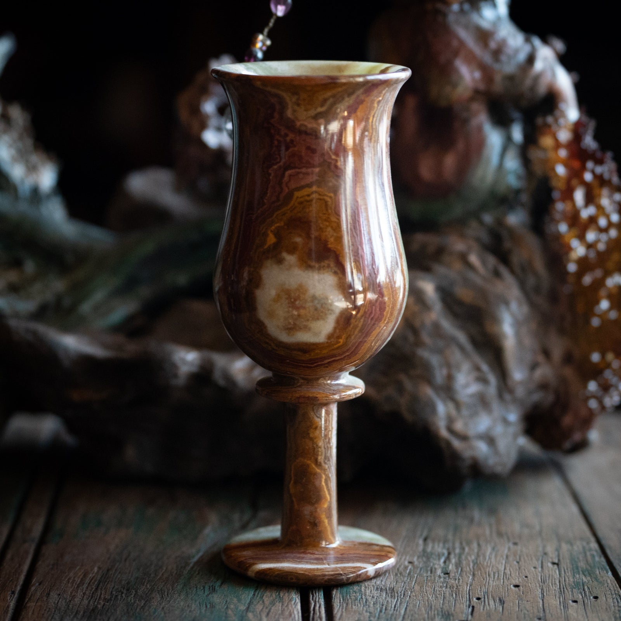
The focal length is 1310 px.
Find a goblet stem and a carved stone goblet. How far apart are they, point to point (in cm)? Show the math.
Goblet stem: pixel (310, 476), depth ~ 44.8 cm
Carved stone goblet: pixel (309, 288), depth ~ 41.9 cm
Gap in the image plane ~ 6.4 cm
Depth gap = 44.8 - 41.9 = 2.9 cm
Total distance = sqrt(gap in the image plane**2 + depth gap**2) = sqrt(6.4**2 + 2.9**2) = 7.0 cm
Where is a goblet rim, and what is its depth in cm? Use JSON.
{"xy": [312, 71], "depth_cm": 43.9}
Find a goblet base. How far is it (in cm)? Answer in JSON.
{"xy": [309, 561], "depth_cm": 44.6}
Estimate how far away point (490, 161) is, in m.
0.578
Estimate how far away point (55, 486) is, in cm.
54.3
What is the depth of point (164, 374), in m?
0.513
